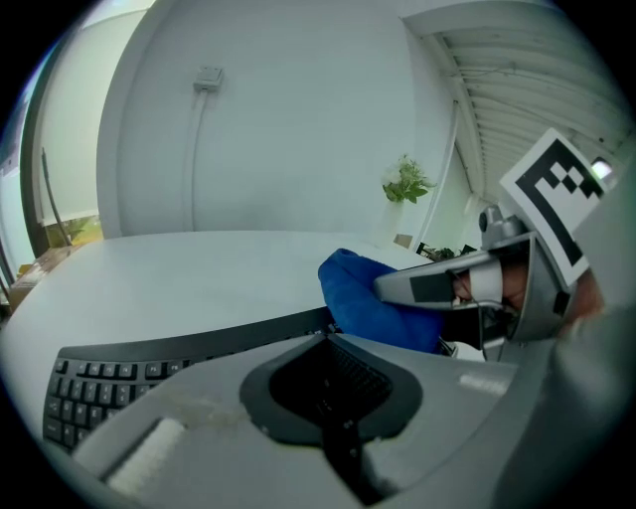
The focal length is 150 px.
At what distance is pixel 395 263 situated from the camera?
0.429 m

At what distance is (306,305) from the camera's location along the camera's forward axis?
8.12 inches

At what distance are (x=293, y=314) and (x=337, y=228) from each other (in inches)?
27.23

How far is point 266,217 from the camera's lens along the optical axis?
22.86 inches

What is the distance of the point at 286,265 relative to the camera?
297 mm

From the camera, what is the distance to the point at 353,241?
55.2 cm

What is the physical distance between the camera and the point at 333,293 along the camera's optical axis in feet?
0.461

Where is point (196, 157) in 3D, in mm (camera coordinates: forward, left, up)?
(351, 413, 328)

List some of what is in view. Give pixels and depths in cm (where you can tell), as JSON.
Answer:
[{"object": "keyboard", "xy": [110, 383]}, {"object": "cloth", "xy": [370, 303], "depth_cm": 12.5}]

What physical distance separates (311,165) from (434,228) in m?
2.167

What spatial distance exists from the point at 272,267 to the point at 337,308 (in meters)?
0.183

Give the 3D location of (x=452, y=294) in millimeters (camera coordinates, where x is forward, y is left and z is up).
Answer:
(78, -85, -24)

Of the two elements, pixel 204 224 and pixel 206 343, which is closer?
pixel 206 343

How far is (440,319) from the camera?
0.106 meters

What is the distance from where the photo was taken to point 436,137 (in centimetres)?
92.9

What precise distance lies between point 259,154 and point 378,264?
1.864 feet

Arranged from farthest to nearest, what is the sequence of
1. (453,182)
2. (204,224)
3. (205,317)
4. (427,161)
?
(453,182) > (427,161) > (204,224) > (205,317)

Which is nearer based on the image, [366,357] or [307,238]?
[366,357]
